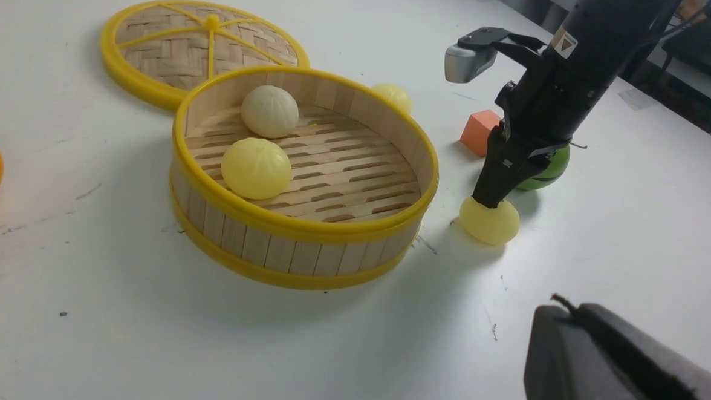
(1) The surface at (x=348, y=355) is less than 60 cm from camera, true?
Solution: Yep.
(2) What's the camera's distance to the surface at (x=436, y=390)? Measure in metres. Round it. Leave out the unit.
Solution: 0.39
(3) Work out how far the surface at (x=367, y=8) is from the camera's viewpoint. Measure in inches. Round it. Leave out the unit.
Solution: 36
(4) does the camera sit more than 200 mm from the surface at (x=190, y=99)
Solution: Yep.
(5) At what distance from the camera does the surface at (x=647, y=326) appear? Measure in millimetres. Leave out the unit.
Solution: 497
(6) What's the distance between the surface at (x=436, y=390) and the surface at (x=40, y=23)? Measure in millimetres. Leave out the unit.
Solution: 579
